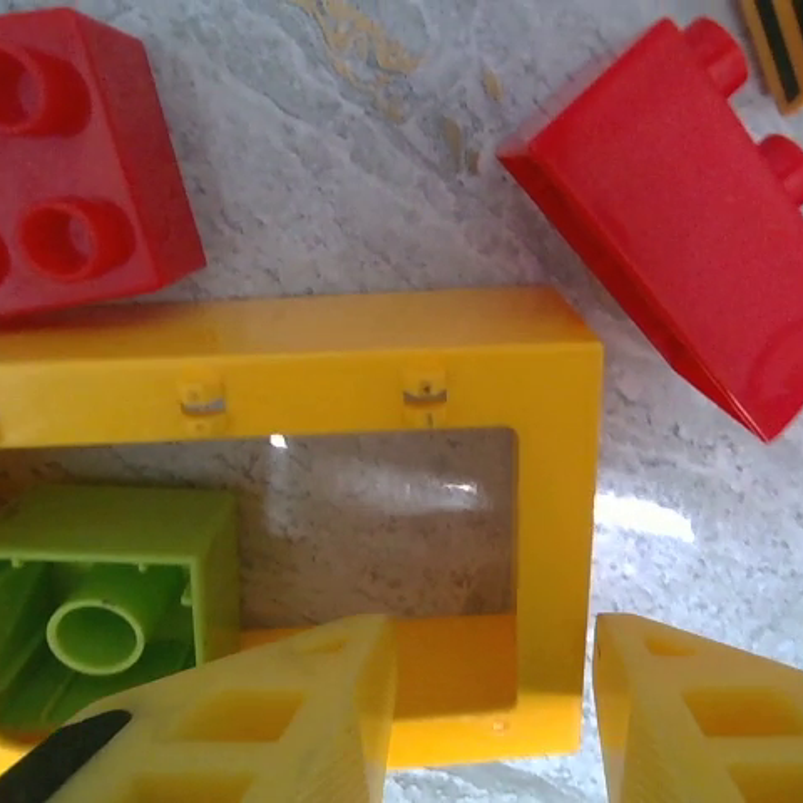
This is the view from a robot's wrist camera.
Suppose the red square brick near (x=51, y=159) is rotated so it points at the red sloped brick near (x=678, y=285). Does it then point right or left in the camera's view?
Right.
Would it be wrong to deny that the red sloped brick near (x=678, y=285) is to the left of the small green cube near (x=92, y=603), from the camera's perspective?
No.
